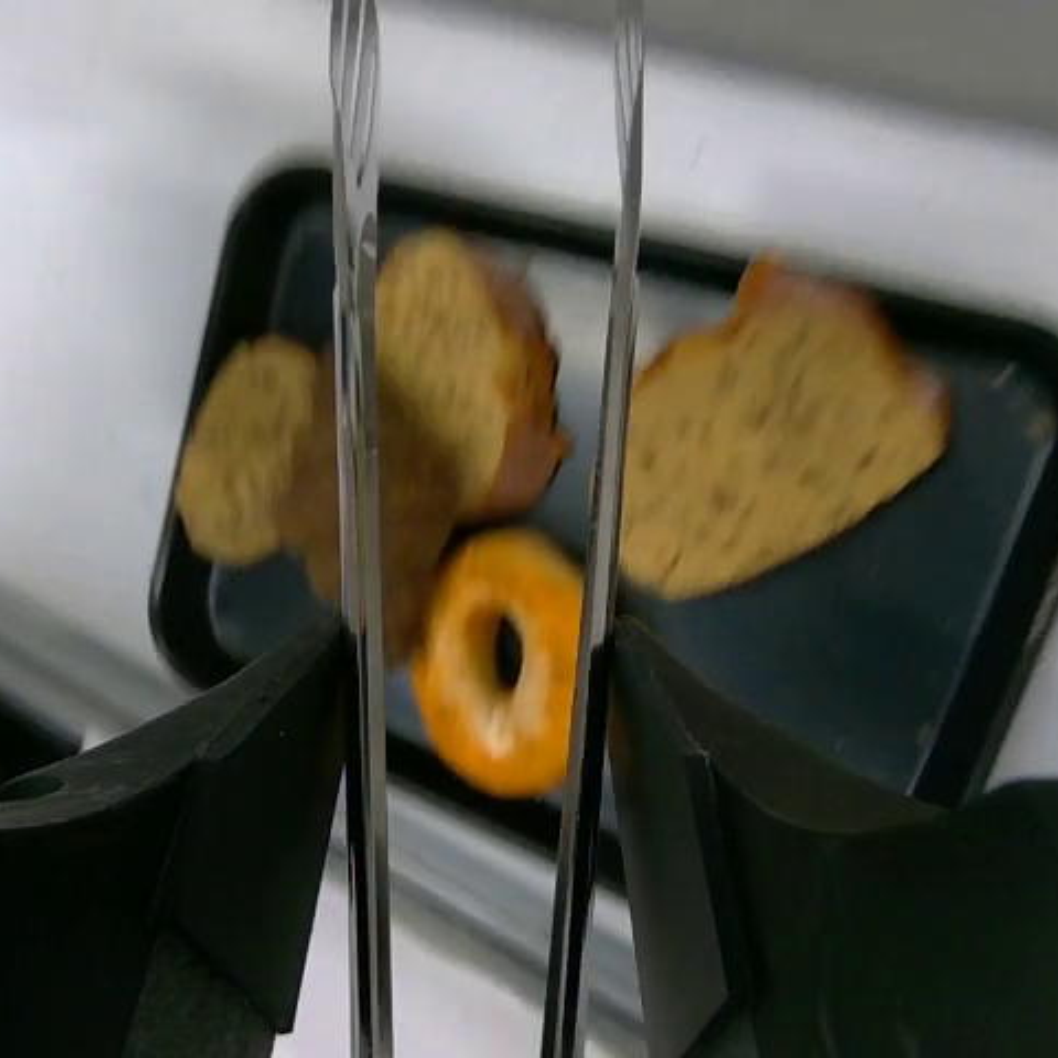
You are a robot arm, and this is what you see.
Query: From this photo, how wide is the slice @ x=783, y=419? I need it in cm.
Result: 11.5 cm
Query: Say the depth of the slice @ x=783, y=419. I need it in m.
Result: 0.280 m
